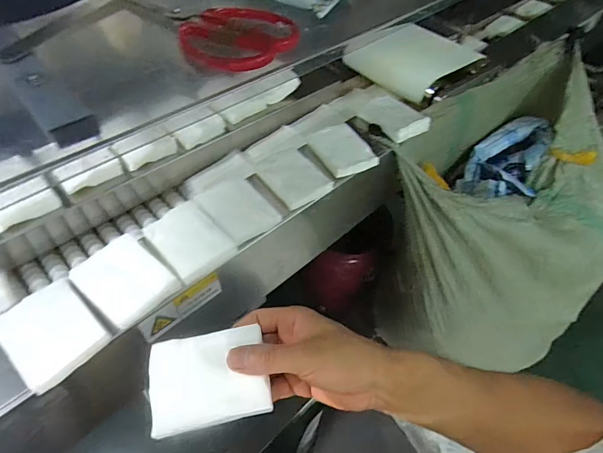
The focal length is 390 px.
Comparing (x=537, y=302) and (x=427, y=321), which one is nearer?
(x=537, y=302)

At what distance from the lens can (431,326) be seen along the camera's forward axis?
924mm

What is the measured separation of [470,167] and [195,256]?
0.705m

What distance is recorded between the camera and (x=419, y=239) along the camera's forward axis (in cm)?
74.7

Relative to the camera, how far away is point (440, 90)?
0.692 metres

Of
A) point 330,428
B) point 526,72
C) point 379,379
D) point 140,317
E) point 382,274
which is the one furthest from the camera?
point 382,274

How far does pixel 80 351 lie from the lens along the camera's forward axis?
0.375m

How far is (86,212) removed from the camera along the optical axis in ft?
1.918

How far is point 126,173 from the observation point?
558 millimetres

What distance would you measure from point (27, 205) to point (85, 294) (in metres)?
0.168

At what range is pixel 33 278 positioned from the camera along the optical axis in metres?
0.509

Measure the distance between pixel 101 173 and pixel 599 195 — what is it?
39.64 inches

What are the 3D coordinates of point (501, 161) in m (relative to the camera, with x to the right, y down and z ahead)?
(0.504, -0.164, 0.978)

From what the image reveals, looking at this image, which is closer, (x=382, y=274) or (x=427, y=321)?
(x=427, y=321)

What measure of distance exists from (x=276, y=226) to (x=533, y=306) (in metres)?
0.648

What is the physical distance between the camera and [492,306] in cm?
84.2

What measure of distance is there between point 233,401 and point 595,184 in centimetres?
95.4

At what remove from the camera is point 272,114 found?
672 mm

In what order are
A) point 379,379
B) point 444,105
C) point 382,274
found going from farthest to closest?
point 382,274 → point 444,105 → point 379,379

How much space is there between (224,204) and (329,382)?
262mm

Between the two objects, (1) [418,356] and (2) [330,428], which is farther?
(2) [330,428]

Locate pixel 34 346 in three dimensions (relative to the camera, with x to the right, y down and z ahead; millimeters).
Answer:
(-254, 114, 371)

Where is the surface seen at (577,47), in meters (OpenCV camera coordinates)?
(0.623, -0.405, 0.873)
